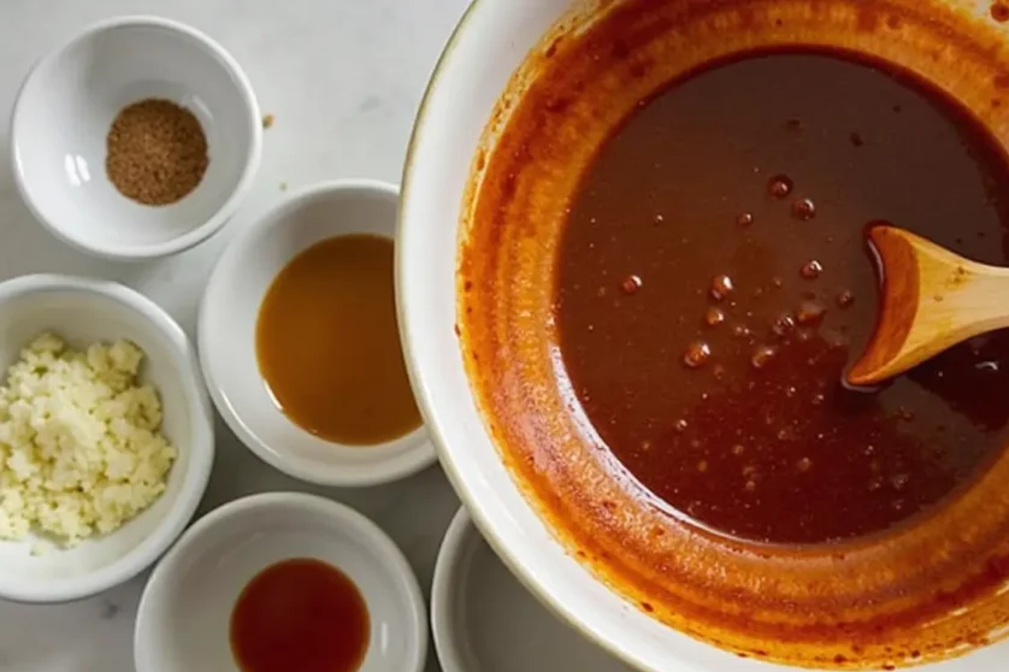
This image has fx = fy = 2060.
> Please compute the straight-line distance between the small white bowl located at column 240, row 336 and the small bowl with amber liquid located at column 316, row 339. Give it in centimetres.
2.6cm
> Distance, the small bowl with brown spice powder located at column 135, row 139 to the dark red-brown sauce located at column 785, row 296, in centimetres?
23.2cm
> Check: the small white bowl located at column 240, row 336 nearer than 91cm to camera?
Yes
> Give me the direct distance from the point at column 741, row 217 to the brown ground spice located at column 155, row 152. Give it in centimetres.
20.6cm
> How far back from the lens is the dark red-brown sauce located at column 785, row 296, in centimetres?
65.9cm
> camera to the small bowl with brown spice powder located at column 135, row 139 distance pls
Give it in centimetres.
70.9cm
> The point at column 388, row 371 — depth, in centimetres?
69.6cm
> Estimate how far from the lens the brown ground spice is. Give it in centimetres.
70.9cm
